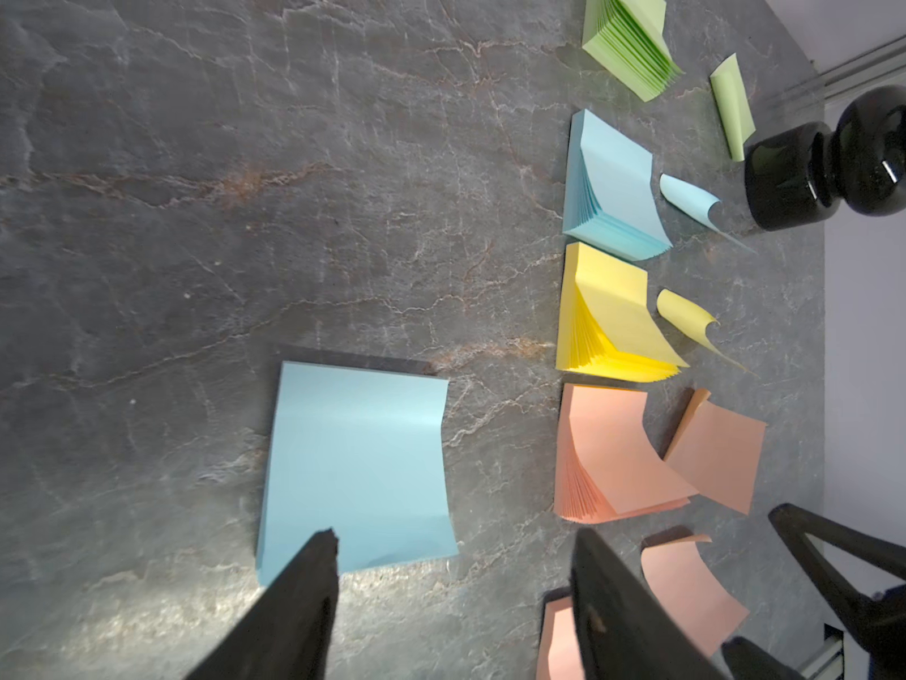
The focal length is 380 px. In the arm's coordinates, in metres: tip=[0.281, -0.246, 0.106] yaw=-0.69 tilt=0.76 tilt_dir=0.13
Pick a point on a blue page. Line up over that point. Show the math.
Blue page: at (357, 475)
Spot straight below the gripper: (343, 471)
Gap right in the image ≈ 0.005 m
Gap up in the image ≈ -0.002 m
Image right, in the arm's axes = (cos(yaw), sin(yaw)) = (cos(-0.69), sin(-0.69)) = (0.771, -0.637)
Image up, in the arm's axes = (-sin(yaw), cos(yaw)) = (0.637, 0.771)
Move = gap right × image right + gap up × image up = 0.005 × (0.771, -0.637) + (-0.002) × (0.637, 0.771) = (0.003, -0.005) m
Goal = tip + move = (0.281, -0.246) + (0.003, -0.005) = (0.284, -0.251) m
Distance to move = √(0.003² + (-0.005)²) = 0.006 m
Already lined up (within 0.02 m)? 0.006 < 0.02, so yes
